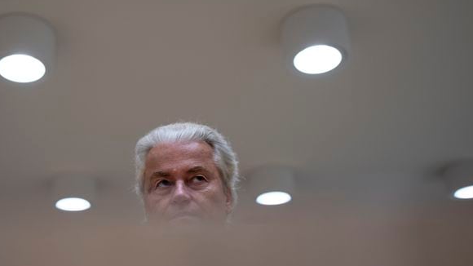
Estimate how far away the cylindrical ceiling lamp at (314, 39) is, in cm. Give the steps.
Edges: (279, 39), (350, 40)
True span ≈ 25.3 cm
Span in the image = √((350 − 279)² + (40 − 39)²) = 71 px
Focal length ≈ 550 px
Depth = focal length × true span / span in the image = 550 × 25.3 / 71 = 196.0 cm
